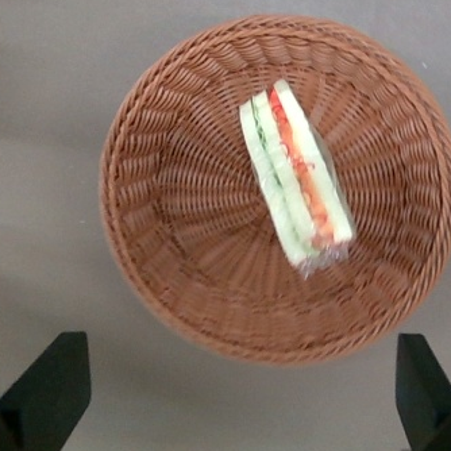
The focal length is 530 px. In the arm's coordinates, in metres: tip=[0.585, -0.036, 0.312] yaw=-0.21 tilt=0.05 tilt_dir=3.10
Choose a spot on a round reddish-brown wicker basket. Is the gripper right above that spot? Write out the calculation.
Round reddish-brown wicker basket: at (196, 247)
Going straight down, the gripper lands at: (280, 196)
Gap right in the picture ≈ -0.083 m
Gap up in the picture ≈ -0.071 m
Picture right, in the arm's axes = (cos(yaw), sin(yaw)) = (cos(-0.21), sin(-0.21)) = (0.978, -0.208)
Picture up, in the arm's axes = (-sin(yaw), cos(yaw)) = (0.208, 0.978)
Move = gap right × picture right + gap up × picture up = -0.083 × (0.978, -0.208) + (-0.071) × (0.208, 0.978) = (-0.096, -0.052) m
New position = tip + move = (0.585, -0.036) + (-0.096, -0.052) = (0.489, -0.088) m
Distance to move = √((-0.096)² + (-0.052)²) = 0.109 m
Lined up (within 0.02 m)? 0.109 ≥ 0.02, so no
